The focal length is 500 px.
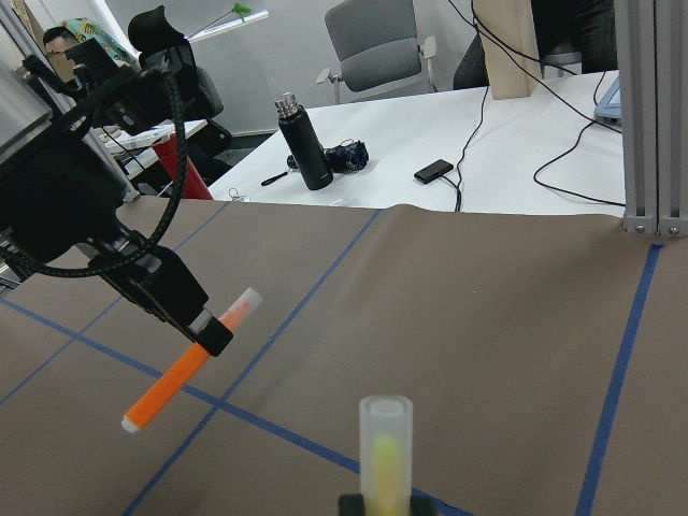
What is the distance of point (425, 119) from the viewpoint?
4.263 ft

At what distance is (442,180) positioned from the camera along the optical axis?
1.031 metres

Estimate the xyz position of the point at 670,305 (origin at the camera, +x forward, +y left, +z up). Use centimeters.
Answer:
(48.0, -31.7, -4.8)

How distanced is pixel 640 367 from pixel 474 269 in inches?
8.76

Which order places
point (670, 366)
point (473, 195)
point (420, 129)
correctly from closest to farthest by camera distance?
point (670, 366), point (473, 195), point (420, 129)

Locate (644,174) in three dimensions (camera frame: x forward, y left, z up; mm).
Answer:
(517, -314, 85)

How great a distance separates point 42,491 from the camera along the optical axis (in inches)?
23.23

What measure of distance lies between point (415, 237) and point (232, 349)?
302 millimetres

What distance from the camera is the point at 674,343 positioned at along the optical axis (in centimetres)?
44.8

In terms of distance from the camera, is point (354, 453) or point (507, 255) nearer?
point (354, 453)

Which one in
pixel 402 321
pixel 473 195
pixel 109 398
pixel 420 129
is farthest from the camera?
pixel 420 129

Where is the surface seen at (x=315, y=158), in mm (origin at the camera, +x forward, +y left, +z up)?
(1159, 67, 228)

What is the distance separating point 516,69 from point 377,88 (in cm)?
148.4

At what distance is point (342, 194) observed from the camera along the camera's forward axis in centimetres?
114.5

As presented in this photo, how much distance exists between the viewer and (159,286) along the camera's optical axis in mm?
339

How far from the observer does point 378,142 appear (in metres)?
1.295

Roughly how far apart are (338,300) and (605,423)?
0.354 m

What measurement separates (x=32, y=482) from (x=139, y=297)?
1.414 feet

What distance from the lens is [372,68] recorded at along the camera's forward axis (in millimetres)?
2426

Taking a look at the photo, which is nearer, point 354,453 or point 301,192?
point 354,453

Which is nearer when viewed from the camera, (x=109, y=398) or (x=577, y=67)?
(x=109, y=398)

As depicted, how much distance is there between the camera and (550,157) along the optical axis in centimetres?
95.5

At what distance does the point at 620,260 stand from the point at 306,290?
400 mm
